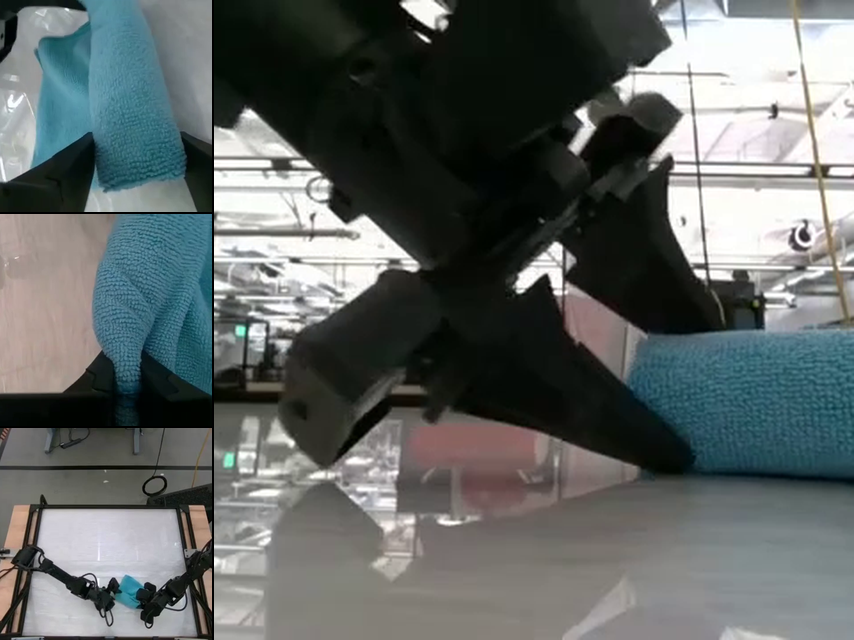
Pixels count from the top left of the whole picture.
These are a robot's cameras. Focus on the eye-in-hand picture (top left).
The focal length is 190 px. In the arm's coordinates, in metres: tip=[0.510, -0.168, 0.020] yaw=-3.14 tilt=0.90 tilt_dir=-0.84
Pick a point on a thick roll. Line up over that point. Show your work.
Thick roll: pixel (132, 106)
Going straight down, the gripper lands at: (139, 140)
Gap right in the picture ≈ 0.009 m, after correcting for the viewing angle (in raw pixels, the point is left of the landing spot)
Gap up in the picture ≈ 0.015 m
Picture right, in the arm's axes = (cos(yaw), sin(yaw)) = (cos(-3.14), sin(-3.14)) = (-1.000, -0.002)
Picture up, in the arm's axes = (-sin(yaw), cos(yaw)) = (0.002, -1.000)
Move = gap right · picture right + gap up · picture up = 0.009 · (-1.000, -0.002) + 0.015 · (0.002, -1.000) = (-0.009, -0.015) m
Target = tip + move = (0.510, -0.168) + (-0.009, -0.015) = (0.501, -0.183) m
Length of the move = √((-0.009)² + (-0.015)²) = 0.017 m
Lined up before the move (within 0.02 m)? 0.017 < 0.02, so yes
